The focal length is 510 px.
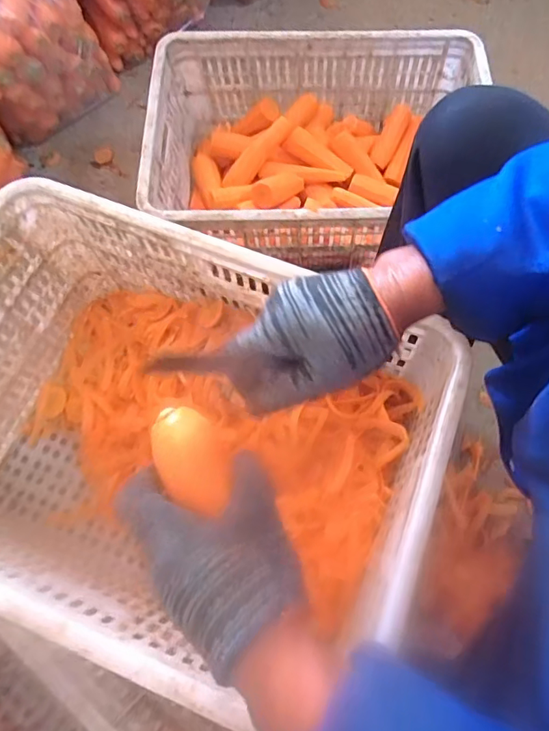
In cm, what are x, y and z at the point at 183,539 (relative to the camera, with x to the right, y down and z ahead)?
(-5.3, 10.2, 33.3)

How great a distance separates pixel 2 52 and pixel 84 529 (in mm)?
774

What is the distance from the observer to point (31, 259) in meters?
0.746

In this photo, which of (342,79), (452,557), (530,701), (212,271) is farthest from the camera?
(342,79)

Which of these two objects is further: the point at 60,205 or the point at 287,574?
the point at 60,205

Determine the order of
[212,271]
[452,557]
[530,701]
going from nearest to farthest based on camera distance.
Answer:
[530,701] < [212,271] < [452,557]

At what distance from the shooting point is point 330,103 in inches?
35.43

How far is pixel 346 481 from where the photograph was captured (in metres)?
0.707

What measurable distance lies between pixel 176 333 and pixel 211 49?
0.481 meters

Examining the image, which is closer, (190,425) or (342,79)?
(190,425)

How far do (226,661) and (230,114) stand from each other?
907mm

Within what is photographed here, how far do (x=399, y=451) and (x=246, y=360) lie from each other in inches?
16.98

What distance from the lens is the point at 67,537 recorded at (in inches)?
31.54

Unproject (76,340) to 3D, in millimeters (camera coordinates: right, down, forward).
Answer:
(-316, -49, 866)

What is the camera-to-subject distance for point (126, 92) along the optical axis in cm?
109.7

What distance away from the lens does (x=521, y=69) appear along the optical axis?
122.3 centimetres

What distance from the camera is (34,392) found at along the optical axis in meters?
0.862

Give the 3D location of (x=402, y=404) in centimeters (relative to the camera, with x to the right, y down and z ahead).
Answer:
(19.2, 5.2, 75.3)

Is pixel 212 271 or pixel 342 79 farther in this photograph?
pixel 342 79

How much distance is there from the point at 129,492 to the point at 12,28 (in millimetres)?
844

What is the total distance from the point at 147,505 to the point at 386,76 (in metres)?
0.820

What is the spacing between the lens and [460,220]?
0.348 meters

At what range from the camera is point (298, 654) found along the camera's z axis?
303 mm
